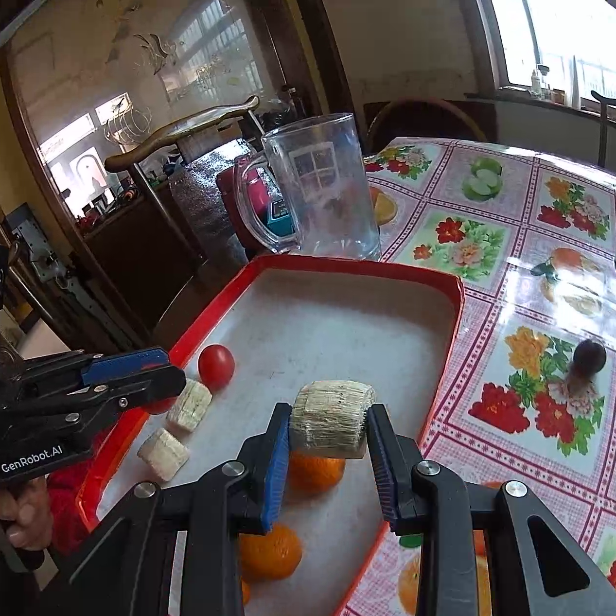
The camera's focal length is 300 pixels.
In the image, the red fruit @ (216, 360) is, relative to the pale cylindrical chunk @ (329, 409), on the left.
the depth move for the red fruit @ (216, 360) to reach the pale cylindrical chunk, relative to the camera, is closer
